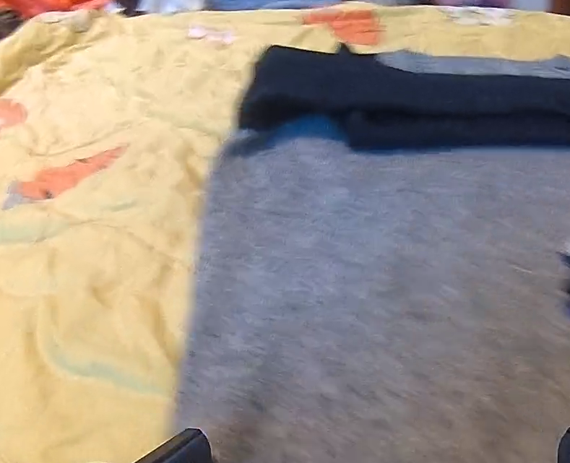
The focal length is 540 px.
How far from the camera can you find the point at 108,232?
0.897 feet

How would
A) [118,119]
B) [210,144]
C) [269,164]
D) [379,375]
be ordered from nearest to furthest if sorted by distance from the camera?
[379,375]
[269,164]
[210,144]
[118,119]

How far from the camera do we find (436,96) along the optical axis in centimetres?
34.0

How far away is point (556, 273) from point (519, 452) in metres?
0.094

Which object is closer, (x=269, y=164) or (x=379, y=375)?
(x=379, y=375)

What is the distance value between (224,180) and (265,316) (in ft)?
0.351

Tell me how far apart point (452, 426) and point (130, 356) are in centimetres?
12.1

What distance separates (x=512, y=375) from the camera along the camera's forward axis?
166 mm

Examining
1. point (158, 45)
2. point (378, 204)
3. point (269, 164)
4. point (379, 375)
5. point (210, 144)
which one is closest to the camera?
point (379, 375)

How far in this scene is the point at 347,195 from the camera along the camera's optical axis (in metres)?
0.270

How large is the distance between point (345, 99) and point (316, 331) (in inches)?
7.24

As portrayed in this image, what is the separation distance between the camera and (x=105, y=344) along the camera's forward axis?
205 mm

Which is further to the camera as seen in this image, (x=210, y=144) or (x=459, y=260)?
(x=210, y=144)

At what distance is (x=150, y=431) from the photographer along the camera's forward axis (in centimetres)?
16.9

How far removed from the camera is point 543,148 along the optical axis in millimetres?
306

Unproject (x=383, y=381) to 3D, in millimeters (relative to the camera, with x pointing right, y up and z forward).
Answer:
(32, -49, 172)

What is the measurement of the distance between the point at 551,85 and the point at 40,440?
0.400m

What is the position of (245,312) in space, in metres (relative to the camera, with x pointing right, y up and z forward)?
(-0.016, -0.031, 0.206)

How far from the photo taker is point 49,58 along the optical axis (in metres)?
0.605

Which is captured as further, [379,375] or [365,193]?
[365,193]

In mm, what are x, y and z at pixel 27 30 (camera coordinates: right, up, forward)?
(-336, 261, 603)

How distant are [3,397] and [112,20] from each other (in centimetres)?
64.0

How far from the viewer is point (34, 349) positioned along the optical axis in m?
0.207
